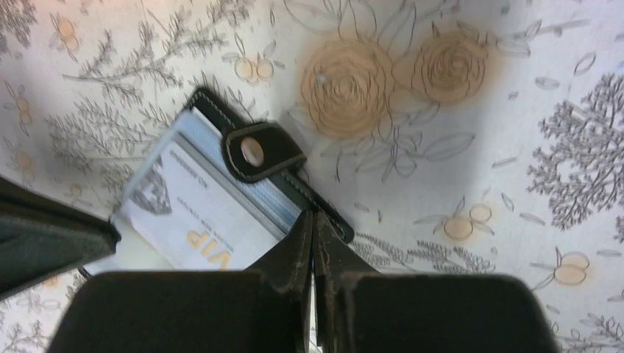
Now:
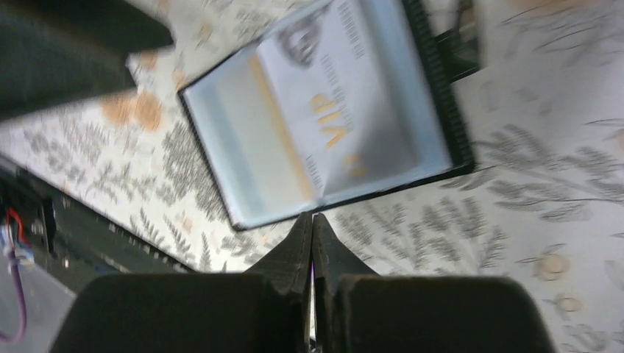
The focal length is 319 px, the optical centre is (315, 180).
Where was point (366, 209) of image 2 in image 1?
hidden
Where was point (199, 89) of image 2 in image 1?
hidden
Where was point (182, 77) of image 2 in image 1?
hidden
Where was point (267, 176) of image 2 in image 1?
hidden
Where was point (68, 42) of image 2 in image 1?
moved
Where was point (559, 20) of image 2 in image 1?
[363, 147]
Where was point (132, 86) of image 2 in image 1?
moved
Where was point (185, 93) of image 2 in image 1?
hidden
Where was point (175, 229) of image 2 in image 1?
out of view
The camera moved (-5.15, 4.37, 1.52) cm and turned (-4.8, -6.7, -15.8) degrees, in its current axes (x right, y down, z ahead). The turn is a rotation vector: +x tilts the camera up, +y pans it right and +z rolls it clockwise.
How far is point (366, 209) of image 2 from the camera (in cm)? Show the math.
Same point in image 1: hidden, so can't triangulate
Depth by eye: about 17.6 cm
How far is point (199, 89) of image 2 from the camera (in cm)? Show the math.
Same point in image 1: hidden, so can't triangulate
Depth by eye: about 20.0 cm
